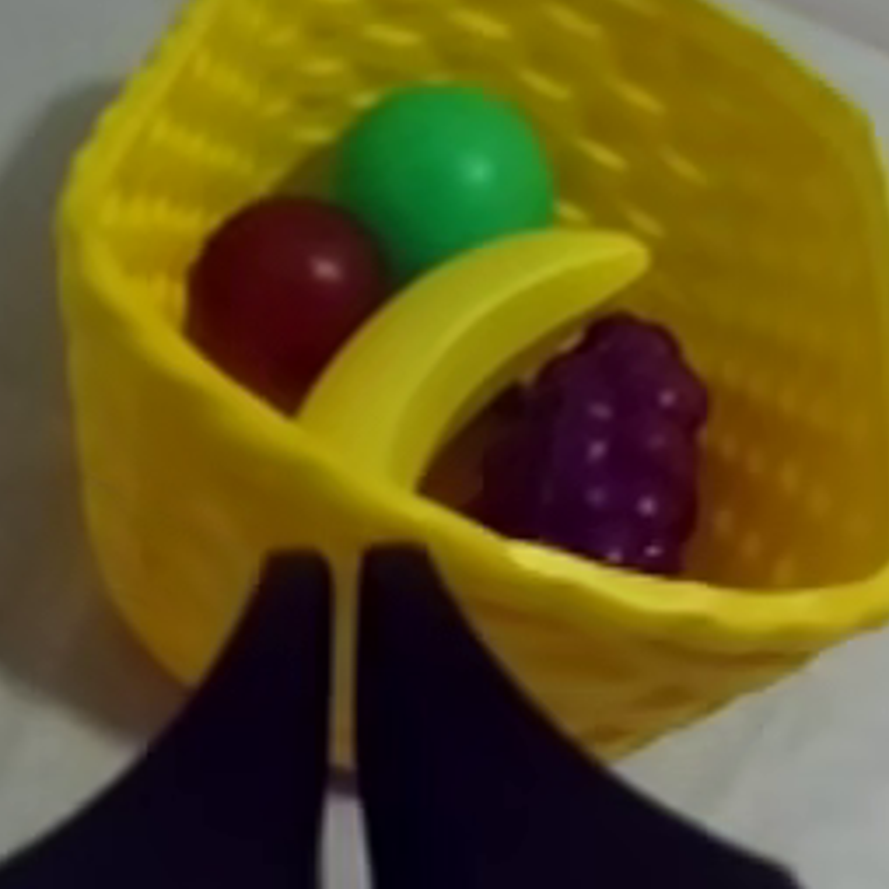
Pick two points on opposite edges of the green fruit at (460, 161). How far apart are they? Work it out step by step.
Physical span ≈ 5.8 cm
Edge pixels: (346, 209), (534, 131)
Span in the image = sqrt((534 - 346)^2 + (209 - 131)^2) = 204 px
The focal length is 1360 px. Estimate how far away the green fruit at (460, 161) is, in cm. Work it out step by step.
Depth = focal length * physical span / span in the image = 1360 * 5.8 / 204 = 38.7 cm
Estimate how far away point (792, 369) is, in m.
0.333
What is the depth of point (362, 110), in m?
0.407
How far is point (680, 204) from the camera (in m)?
0.396
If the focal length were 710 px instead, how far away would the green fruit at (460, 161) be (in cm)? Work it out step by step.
Depth = focal length * physical span / span in the image = 710 * 5.8 / 204 = 20.2 cm
